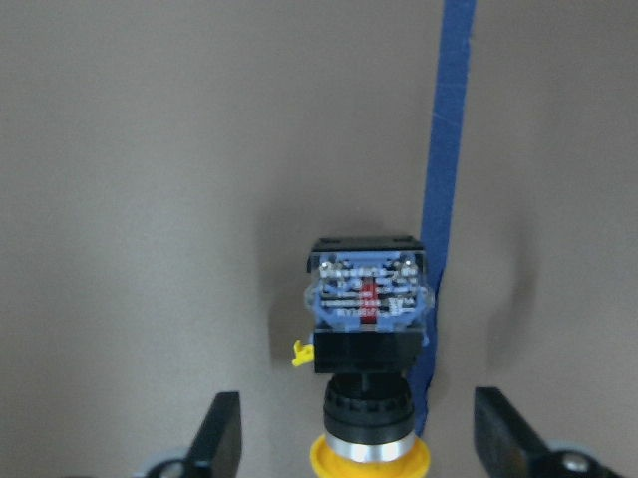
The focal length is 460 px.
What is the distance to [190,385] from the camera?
0.566 feet

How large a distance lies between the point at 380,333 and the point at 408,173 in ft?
0.181

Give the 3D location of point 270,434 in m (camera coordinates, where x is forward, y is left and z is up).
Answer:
(0.174, 0.019, -0.073)

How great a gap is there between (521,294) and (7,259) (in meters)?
0.184

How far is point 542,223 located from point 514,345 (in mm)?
44

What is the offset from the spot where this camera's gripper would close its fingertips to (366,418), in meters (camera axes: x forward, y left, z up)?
(-0.024, -0.001, 0.005)

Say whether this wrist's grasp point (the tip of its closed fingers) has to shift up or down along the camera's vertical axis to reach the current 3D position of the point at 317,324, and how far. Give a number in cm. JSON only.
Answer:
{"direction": "up", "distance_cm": 3.3}

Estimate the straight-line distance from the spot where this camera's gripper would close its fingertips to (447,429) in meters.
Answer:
0.038

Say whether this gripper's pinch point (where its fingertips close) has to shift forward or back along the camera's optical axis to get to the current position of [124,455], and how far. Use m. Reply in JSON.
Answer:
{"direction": "forward", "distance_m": 0.019}

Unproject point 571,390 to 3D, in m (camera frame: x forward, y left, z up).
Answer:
(0.164, -0.090, -0.054)

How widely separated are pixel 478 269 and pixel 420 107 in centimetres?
5.8

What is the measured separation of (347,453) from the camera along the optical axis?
0.451ft

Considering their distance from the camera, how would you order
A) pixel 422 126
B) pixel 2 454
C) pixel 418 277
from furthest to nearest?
pixel 2 454
pixel 422 126
pixel 418 277

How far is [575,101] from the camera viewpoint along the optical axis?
0.483ft

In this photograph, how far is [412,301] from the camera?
0.429 feet

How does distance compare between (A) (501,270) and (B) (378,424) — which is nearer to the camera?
(B) (378,424)

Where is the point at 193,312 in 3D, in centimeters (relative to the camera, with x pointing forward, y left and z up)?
(16.7, 4.6, -2.6)

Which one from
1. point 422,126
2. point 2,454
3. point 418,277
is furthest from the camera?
point 2,454

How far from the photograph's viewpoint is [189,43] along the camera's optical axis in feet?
0.495

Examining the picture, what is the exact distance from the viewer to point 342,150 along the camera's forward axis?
0.506 feet

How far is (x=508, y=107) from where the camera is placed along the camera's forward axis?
0.149 meters

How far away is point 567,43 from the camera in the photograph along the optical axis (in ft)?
0.474

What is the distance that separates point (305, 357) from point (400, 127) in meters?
0.081

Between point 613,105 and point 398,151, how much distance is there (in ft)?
0.228

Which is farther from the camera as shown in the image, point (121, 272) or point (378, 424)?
point (121, 272)

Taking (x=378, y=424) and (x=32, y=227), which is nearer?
(x=378, y=424)

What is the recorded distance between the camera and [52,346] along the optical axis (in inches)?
6.80
